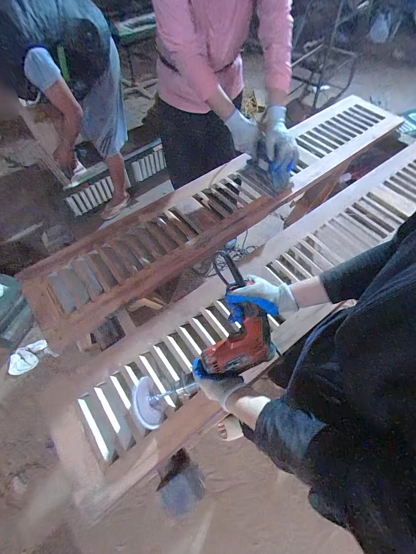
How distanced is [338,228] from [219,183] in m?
0.45

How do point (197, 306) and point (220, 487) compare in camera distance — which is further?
point (220, 487)

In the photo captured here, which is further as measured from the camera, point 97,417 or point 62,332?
point 62,332

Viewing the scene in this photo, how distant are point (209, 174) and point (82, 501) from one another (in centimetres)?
96.3

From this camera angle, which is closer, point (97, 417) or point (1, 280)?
point (97, 417)

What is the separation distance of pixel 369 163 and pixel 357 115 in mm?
877

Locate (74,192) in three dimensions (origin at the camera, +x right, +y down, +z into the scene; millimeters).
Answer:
(-911, -578, 1670)

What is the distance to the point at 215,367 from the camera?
485 millimetres

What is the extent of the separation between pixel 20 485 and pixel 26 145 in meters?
2.36

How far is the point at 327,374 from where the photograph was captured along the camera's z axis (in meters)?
0.38

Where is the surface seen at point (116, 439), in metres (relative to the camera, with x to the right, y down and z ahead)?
(-0.196, 0.348, 0.523)

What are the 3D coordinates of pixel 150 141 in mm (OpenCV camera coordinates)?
(-435, -1033, 1856)

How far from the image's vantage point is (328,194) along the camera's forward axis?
167.5cm

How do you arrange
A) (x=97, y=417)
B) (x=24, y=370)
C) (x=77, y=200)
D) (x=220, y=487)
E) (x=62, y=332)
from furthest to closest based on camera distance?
(x=77, y=200), (x=24, y=370), (x=220, y=487), (x=62, y=332), (x=97, y=417)

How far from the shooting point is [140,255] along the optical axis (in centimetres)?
77.5

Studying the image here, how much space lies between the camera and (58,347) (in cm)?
62.3

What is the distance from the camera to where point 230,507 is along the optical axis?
100.7 centimetres

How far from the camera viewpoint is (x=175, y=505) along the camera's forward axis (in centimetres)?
48.3

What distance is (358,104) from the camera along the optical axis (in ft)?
3.67

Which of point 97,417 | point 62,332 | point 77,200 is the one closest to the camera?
point 97,417

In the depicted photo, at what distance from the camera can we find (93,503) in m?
0.47

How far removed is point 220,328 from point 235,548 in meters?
0.97

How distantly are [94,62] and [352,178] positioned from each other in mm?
1781
